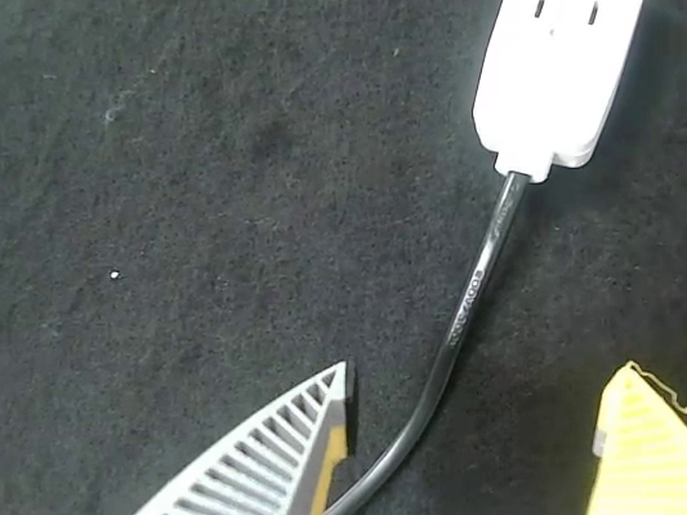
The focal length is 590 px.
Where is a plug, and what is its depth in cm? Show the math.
Pixel: (562, 34)
Endpoints: (486, 52), (616, 90)
Span in the image = √((616 − 486)² + (90 − 52)²) = 135 px
Real span ≈ 3.0 cm
Depth = focal length × real span ÷ span in the image = 590 × 3.0 ÷ 135 = 13.1 cm
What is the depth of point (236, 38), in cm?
17.7
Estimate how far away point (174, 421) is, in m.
0.164
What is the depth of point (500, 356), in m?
0.143
